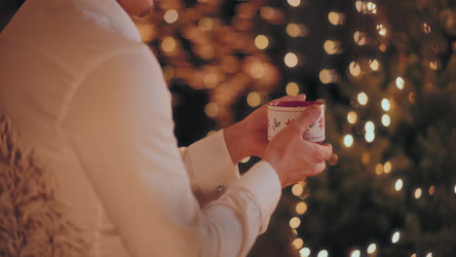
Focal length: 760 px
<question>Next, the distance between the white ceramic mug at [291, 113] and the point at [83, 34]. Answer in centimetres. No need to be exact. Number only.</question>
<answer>35</answer>
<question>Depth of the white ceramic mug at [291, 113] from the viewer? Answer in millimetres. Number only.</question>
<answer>1151</answer>
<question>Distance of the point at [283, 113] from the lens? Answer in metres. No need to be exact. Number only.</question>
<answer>1.16</answer>
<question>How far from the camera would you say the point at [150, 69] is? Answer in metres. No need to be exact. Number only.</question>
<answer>0.95</answer>
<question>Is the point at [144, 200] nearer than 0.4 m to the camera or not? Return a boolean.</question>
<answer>false</answer>
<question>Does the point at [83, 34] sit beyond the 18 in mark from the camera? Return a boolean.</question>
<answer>true</answer>
